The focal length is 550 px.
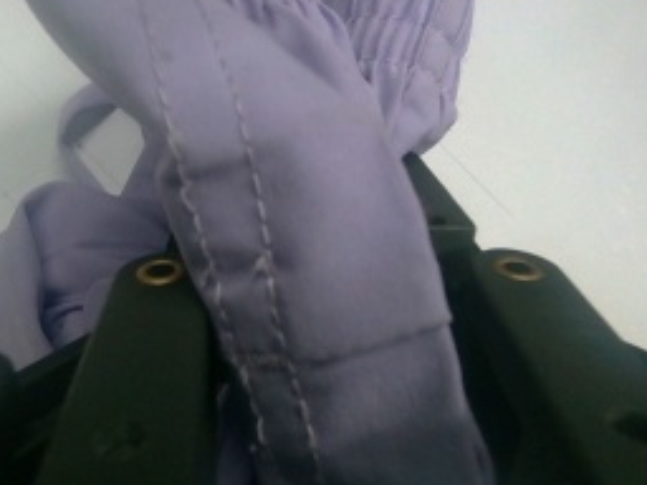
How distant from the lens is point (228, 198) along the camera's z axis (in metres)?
0.071

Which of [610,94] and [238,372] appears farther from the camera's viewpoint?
[610,94]

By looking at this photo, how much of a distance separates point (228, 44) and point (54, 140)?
13.9 cm

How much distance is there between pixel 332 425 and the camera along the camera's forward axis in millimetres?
70

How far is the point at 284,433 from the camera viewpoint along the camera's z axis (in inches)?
2.81

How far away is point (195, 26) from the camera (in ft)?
0.231

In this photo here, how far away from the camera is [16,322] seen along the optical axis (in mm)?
93

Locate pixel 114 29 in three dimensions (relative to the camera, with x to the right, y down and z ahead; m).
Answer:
(-0.028, -0.029, 0.071)

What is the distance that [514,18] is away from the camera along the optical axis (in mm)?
296

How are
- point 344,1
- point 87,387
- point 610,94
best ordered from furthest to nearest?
point 610,94
point 344,1
point 87,387

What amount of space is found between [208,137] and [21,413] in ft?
0.130

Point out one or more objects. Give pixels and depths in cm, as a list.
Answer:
- cloth [302, 226]: 7.0 cm

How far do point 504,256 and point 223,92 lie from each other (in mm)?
48

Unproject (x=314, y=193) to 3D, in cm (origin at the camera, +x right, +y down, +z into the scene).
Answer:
(-0.1, -0.6, 7.0)

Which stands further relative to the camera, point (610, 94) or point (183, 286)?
point (610, 94)

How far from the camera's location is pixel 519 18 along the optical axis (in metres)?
0.297

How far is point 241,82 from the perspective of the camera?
0.070 m

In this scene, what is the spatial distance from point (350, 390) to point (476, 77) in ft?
0.767
